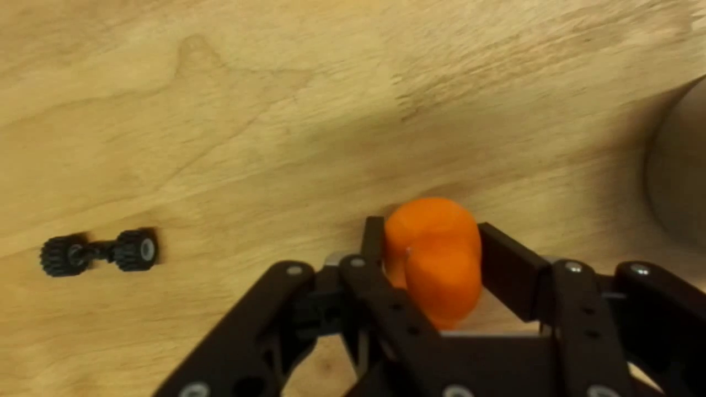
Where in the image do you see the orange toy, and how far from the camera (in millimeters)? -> (443,275), 142 millimetres
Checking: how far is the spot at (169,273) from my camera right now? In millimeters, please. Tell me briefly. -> Approximately 212 millimetres.
